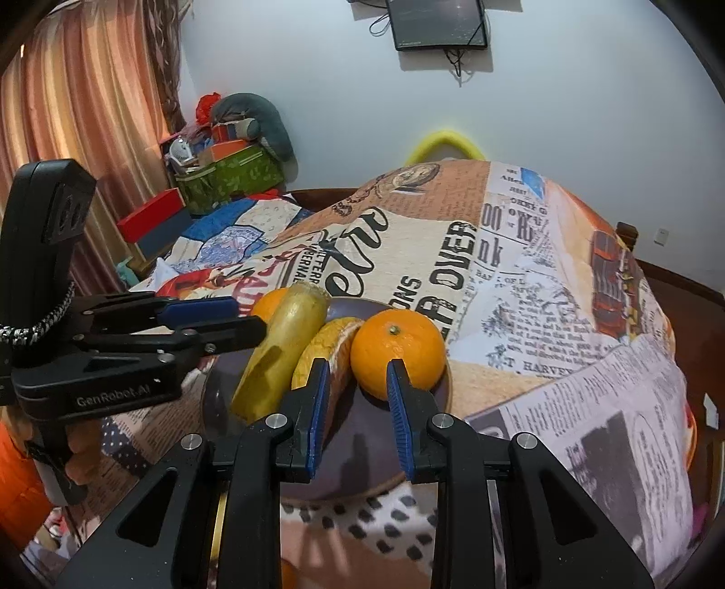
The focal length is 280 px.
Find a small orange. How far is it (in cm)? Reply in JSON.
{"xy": [391, 334], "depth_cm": 17.9}
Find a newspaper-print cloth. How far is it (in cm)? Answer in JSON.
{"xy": [529, 287], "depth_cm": 27.7}
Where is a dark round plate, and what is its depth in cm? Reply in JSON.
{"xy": [358, 463], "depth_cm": 15.7}
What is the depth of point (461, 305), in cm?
28.1
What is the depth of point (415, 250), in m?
0.35
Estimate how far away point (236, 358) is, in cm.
23.4
